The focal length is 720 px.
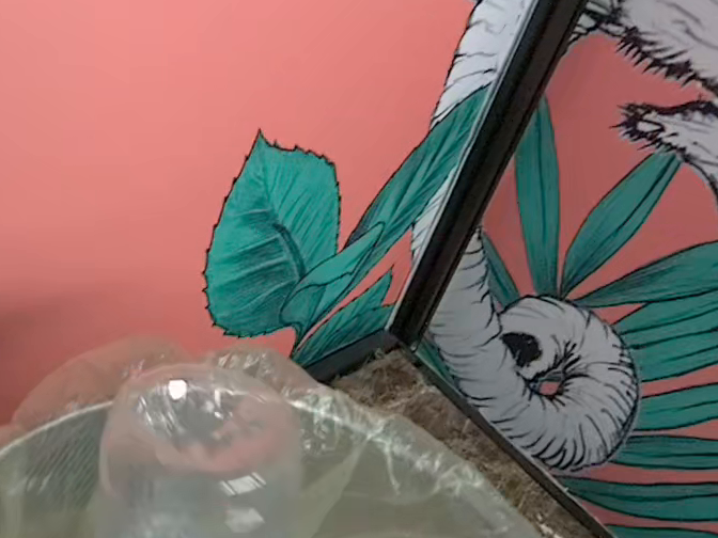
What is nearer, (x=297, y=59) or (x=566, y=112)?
(x=297, y=59)

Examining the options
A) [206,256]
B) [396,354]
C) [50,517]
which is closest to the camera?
[50,517]

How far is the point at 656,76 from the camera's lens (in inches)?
25.38

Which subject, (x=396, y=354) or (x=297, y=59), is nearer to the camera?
(x=297, y=59)

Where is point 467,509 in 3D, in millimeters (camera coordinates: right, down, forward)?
(39, 87, 294)

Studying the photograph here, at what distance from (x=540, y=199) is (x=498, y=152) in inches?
2.25

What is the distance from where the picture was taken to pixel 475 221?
2.555 feet

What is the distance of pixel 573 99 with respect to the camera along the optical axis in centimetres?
69.2

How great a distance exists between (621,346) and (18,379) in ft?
1.751

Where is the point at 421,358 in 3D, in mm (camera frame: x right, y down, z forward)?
(64, 97, 882)

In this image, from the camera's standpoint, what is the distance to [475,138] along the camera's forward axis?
73.7 cm

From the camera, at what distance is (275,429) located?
0.301m

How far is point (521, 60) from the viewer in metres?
0.686

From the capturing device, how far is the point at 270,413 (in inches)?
11.77

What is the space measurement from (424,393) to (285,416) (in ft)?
1.556

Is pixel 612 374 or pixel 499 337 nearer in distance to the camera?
pixel 612 374

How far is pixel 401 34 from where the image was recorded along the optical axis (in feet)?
1.837

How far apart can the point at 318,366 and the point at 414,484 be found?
0.487 m

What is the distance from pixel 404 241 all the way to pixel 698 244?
0.251 metres

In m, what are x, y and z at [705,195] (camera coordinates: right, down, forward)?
(0.267, -0.055, 0.645)

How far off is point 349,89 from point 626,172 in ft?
0.880

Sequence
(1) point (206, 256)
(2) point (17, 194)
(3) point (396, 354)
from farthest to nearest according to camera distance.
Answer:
(3) point (396, 354)
(1) point (206, 256)
(2) point (17, 194)

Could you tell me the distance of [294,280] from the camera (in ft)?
2.129
